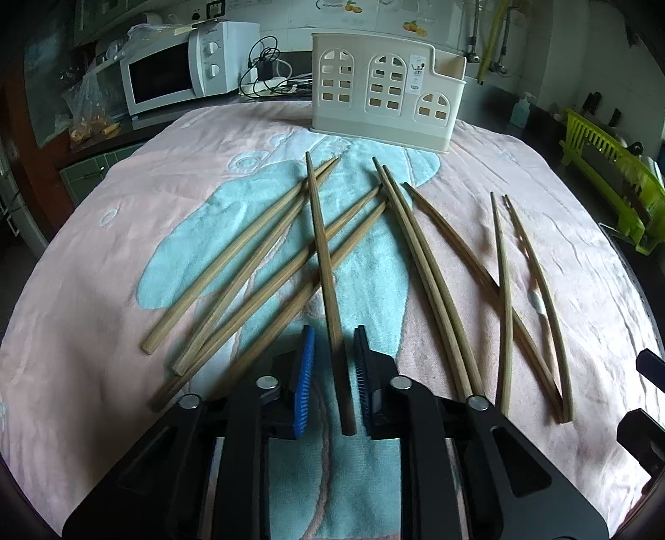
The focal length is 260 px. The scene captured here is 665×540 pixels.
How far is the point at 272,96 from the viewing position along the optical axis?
0.545m

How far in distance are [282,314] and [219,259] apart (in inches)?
2.34

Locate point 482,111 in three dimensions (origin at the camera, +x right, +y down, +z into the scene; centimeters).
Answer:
(63.6, -67.8, 81.7)

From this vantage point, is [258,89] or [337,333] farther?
[258,89]

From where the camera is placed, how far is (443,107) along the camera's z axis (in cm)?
25.1

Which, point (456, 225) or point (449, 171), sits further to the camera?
point (449, 171)

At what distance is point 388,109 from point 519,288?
9.86 inches

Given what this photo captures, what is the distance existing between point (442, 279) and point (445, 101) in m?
0.241

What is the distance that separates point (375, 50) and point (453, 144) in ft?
0.620

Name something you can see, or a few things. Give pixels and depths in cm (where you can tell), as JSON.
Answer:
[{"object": "cream utensil holder", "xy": [382, 96], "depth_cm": 25.7}, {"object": "white microwave", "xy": [179, 70]}, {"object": "green dish rack", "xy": [614, 182]}]

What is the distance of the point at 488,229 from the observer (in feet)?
0.639

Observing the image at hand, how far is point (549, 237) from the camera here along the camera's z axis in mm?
200

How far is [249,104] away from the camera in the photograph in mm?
427

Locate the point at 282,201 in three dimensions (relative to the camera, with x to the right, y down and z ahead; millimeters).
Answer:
(-42, -53, 196)

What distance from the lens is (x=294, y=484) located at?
81mm

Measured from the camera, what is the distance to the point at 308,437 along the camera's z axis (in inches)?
3.83

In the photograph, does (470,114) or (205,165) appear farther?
(470,114)

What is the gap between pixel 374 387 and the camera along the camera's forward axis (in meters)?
0.077
